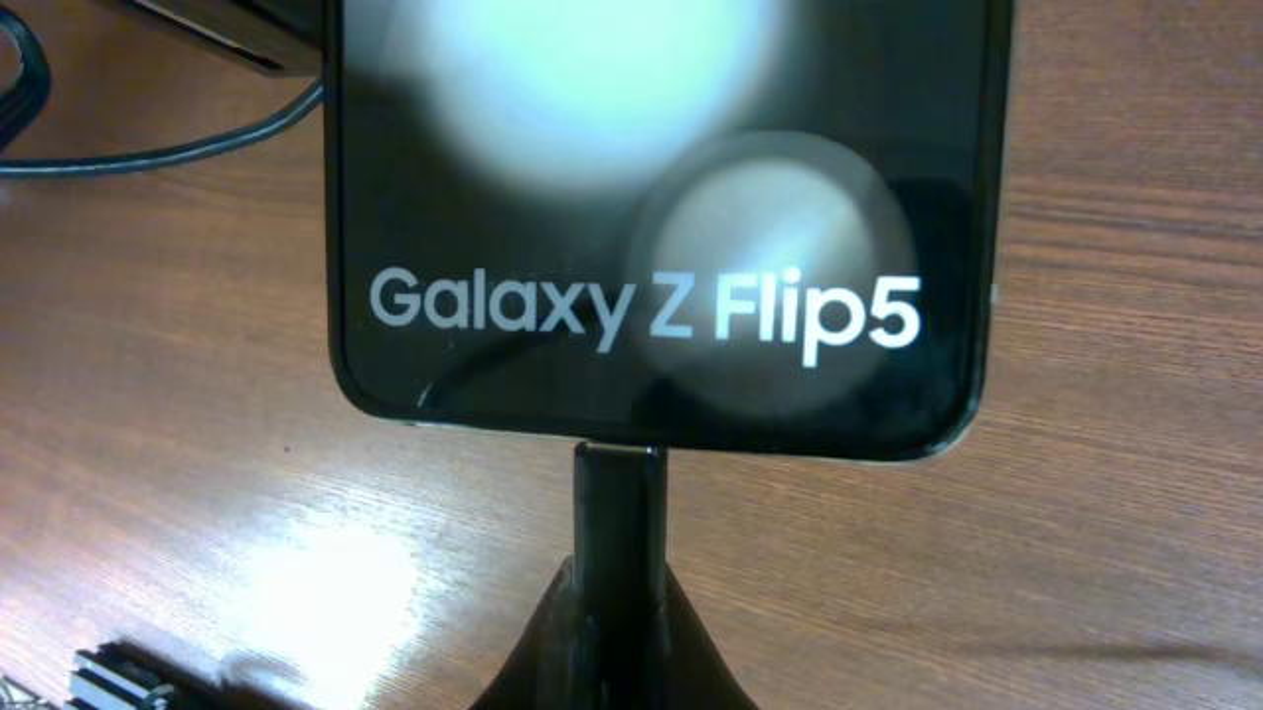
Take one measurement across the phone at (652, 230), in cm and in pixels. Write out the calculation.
True span ≈ 7.0 cm
Edge pixels: (328, 230), (995, 230)
Apparent span = 995 − 328 = 667 px
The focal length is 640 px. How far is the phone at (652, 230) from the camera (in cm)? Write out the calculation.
Depth = focal length × true span / apparent span = 640 × 7.0 / 667 = 6.7 cm
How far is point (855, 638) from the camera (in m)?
0.275
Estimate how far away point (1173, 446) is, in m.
0.242
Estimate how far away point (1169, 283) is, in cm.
24.8
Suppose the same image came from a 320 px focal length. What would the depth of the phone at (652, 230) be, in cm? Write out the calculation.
Depth = focal length × true span / apparent span = 320 × 7.0 / 667 = 3.4 cm
